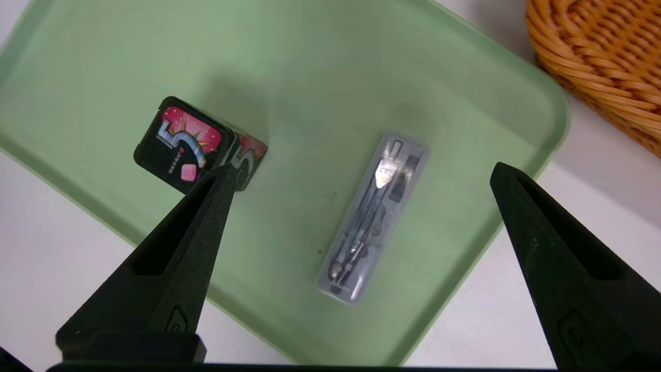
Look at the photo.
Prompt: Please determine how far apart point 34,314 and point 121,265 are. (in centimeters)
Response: 28.7 cm or so.

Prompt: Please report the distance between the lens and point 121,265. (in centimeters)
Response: Point 121,265 sits about 7.4 cm away.

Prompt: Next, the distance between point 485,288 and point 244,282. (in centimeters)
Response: 18.0 cm

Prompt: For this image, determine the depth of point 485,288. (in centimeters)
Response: Depth: 24.5 cm.

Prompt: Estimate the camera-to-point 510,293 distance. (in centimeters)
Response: 24.4 cm or so.

